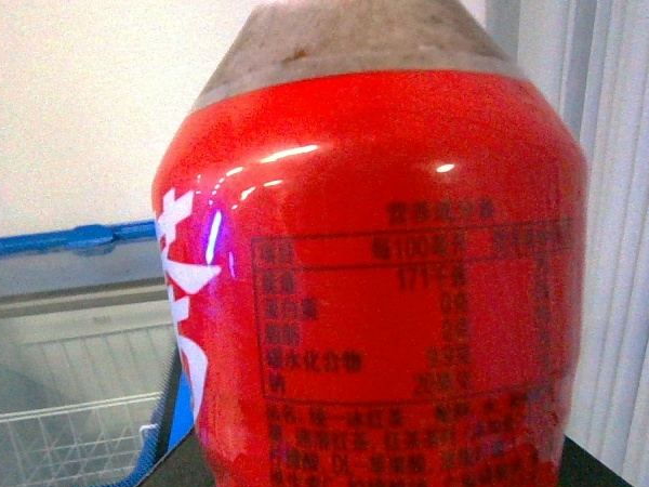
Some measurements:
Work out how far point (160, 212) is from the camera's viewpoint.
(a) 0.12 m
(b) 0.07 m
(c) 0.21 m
b
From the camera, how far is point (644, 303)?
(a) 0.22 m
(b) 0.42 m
b
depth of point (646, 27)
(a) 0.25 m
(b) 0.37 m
b
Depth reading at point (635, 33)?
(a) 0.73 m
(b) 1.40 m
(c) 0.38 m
c
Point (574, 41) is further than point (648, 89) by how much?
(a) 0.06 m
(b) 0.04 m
a
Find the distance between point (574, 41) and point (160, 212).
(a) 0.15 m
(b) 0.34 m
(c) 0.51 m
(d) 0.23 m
c
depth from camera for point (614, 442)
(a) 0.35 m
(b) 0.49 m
b
